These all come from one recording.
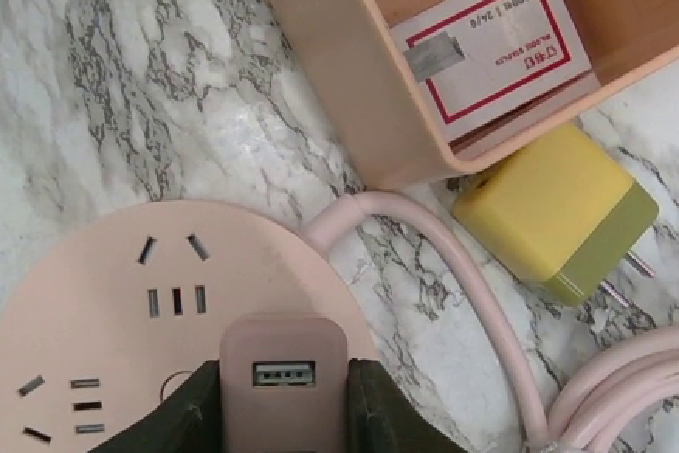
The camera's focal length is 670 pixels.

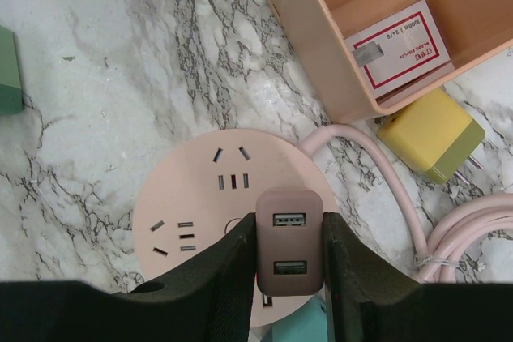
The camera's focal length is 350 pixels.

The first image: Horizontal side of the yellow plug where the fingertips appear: left
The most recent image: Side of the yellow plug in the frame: right.
